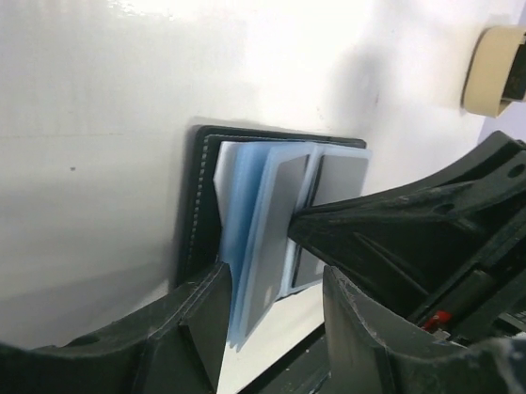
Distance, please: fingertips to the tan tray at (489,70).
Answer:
about 42.6 cm
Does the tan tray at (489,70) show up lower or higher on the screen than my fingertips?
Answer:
higher
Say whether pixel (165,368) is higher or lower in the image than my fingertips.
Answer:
lower
